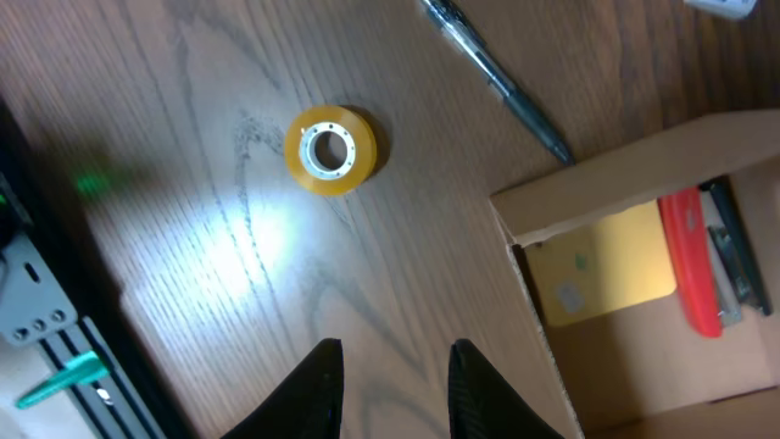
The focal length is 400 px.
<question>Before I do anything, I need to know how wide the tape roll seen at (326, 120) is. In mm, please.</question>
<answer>Around 56 mm across.</answer>
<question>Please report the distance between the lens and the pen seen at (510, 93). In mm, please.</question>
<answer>Approximately 235 mm.</answer>
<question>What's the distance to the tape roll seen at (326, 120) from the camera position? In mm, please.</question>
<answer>Close to 238 mm.</answer>
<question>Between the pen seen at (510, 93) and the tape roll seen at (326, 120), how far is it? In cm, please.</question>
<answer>Somewhere around 11.1 cm.</answer>
